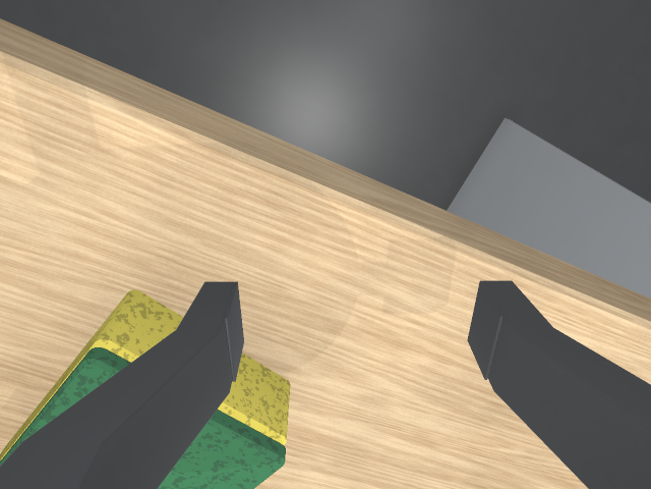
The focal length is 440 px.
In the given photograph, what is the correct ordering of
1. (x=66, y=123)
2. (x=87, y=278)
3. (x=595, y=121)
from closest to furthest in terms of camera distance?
(x=66, y=123), (x=87, y=278), (x=595, y=121)

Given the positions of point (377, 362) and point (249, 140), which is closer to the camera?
point (249, 140)

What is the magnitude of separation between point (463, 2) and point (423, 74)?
6.13 inches

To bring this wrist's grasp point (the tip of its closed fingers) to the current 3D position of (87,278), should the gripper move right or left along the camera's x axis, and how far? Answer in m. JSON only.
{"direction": "left", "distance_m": 0.080}

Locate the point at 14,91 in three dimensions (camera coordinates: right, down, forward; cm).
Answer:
(-7.6, -3.7, 10.7)

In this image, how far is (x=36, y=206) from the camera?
12.2 cm

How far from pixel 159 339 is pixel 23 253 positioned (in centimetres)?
4.8

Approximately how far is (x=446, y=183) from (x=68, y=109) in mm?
1060

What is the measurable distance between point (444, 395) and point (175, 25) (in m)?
0.983

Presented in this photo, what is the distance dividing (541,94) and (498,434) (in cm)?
101.9

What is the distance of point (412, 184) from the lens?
1.097 m

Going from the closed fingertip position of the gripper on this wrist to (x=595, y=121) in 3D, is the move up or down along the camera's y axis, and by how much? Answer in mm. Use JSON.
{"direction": "up", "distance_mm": 305}

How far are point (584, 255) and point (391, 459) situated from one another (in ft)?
1.961

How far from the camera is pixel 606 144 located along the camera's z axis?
1057 mm

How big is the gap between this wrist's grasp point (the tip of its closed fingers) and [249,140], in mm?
59

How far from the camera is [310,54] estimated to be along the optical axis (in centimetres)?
95.0

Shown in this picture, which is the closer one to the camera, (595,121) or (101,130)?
(101,130)

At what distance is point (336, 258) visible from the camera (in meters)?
0.132

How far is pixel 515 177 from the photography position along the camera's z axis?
89.4 cm

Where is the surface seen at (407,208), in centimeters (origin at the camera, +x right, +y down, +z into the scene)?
(2.6, -1.1, 13.8)

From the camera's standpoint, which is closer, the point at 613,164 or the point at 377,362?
the point at 377,362

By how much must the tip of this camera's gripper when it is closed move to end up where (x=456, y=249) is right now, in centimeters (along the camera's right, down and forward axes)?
(3.1, -1.6, 1.9)

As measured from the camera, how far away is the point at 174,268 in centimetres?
13.2

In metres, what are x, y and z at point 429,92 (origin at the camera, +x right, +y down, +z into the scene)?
(0.236, -0.344, 0.992)

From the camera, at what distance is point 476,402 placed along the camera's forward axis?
0.532 feet

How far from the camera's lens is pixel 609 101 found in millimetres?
1009

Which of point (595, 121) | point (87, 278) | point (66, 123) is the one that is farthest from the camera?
point (595, 121)
